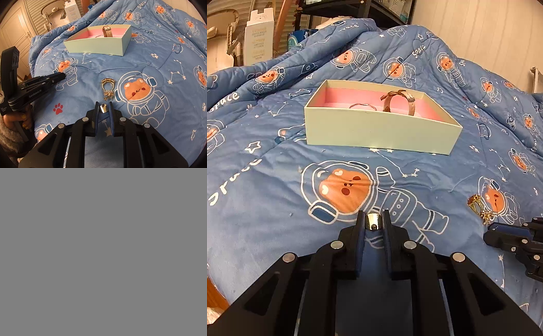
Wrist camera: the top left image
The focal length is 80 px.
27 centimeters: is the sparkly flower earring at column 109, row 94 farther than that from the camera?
No.
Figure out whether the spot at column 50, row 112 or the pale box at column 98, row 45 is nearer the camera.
The spot at column 50, row 112.
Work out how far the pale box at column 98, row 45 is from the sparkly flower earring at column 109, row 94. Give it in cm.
13.0 centimeters.
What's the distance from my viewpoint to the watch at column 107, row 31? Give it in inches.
7.9 inches.
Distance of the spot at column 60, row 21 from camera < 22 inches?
No.
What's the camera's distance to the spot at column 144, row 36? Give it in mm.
241 millimeters.
